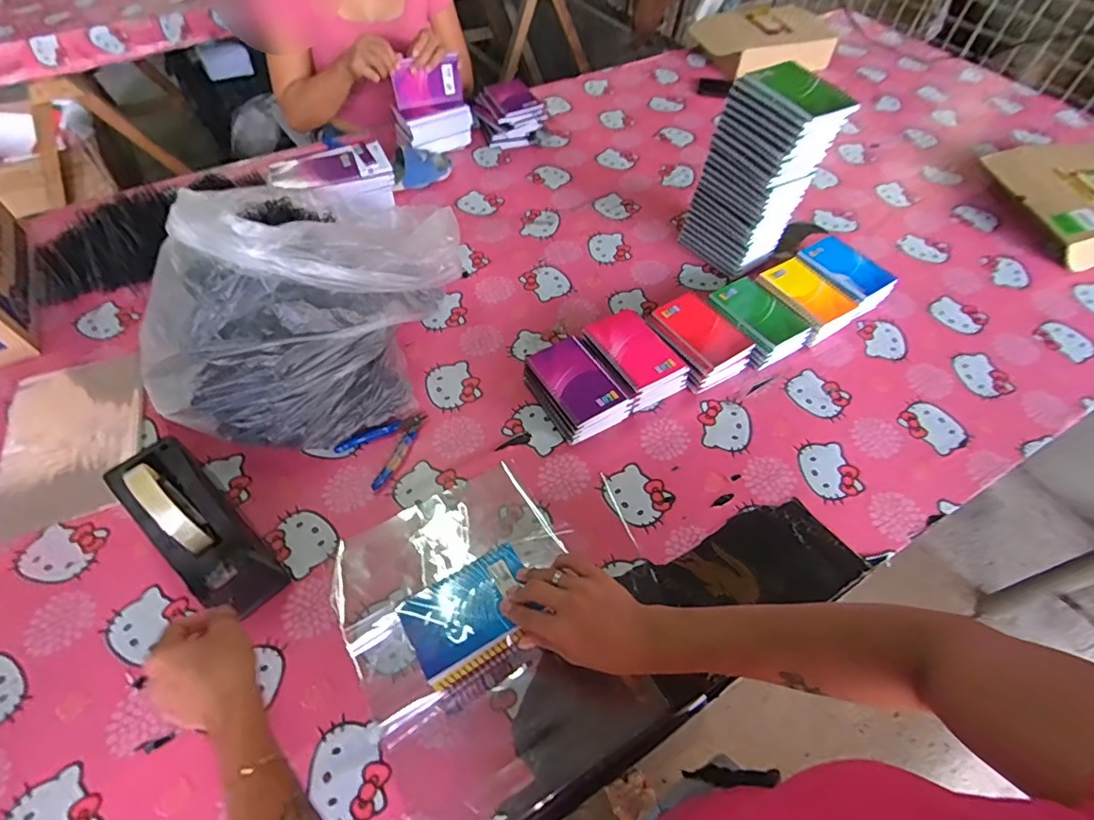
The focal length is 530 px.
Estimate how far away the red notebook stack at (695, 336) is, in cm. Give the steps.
Edges: (678, 296), (729, 379)
True size ~ 14.2 cm
Apparent size = sqrt((729 - 678)**2 + (379 - 296)**2) = 97 px
Distance from the camera = focal length * true size / apparent size = 530 * 14.2 / 97 = 77.6 cm
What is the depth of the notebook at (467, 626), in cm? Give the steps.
Edges: (403, 632), (522, 561)
True size ~ 13.9 cm
Apparent size = sqrt((522 - 403)**2 + (632 - 561)**2) = 139 px
Distance from the camera = focal length * true size / apparent size = 530 * 13.9 / 139 = 53.0 cm
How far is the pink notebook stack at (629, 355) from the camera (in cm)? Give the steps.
Edges: (610, 315), (667, 398)
True size ~ 14.2 cm
Apparent size = sqrt((667 - 610)**2 + (398 - 315)**2) = 101 px
Distance from the camera = focal length * true size / apparent size = 530 * 14.2 / 101 = 74.5 cm
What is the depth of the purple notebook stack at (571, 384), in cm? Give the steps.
Edges: (547, 347), (605, 430)
True size ~ 13.7 cm
Apparent size = sqrt((605 - 547)**2 + (430 - 347)**2) = 101 px
Distance from the camera = focal length * true size / apparent size = 530 * 13.7 / 101 = 71.9 cm
